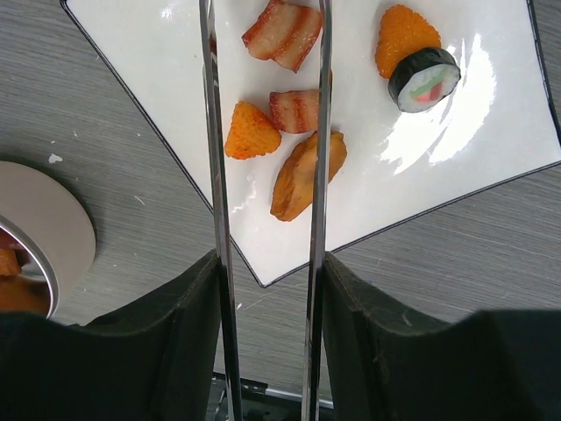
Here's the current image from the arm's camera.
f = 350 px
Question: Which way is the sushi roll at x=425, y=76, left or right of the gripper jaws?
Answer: Right

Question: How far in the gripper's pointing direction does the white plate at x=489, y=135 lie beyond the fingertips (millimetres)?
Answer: Roughly 88 millimetres

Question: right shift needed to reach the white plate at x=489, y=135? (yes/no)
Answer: Yes

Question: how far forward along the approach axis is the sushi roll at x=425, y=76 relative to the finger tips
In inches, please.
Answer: Roughly 3.4 inches

